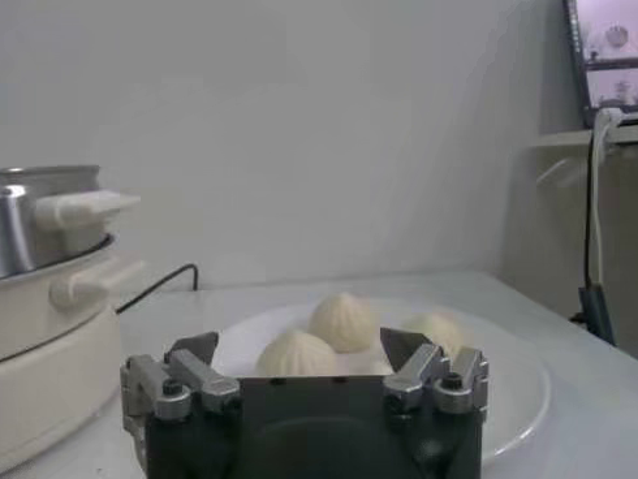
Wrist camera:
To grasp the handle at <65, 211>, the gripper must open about 2.4 cm.
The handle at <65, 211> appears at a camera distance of 32.1 cm.
